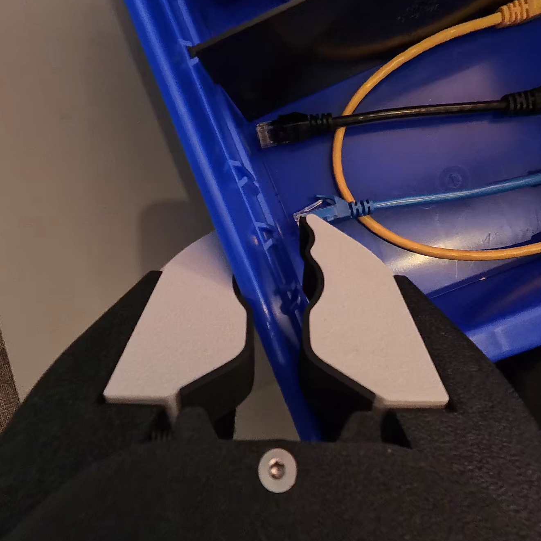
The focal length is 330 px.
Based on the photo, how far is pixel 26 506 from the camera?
54 mm

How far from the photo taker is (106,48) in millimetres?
193

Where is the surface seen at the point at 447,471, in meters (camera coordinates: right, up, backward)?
(0.027, -0.030, -0.053)

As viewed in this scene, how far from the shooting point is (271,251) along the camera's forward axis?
0.120m

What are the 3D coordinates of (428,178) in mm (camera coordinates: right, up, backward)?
(87, 52, -172)

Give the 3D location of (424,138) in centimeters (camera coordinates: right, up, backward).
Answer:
(8.5, 7.4, -17.0)

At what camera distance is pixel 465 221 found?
17.1 centimetres

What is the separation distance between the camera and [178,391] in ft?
0.221

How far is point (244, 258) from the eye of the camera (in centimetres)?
9.7

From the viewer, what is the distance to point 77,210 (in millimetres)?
205

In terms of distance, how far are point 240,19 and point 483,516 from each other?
0.221 m

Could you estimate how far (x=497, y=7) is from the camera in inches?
5.95

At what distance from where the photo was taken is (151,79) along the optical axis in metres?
0.191

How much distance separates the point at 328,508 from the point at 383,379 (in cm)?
2.7
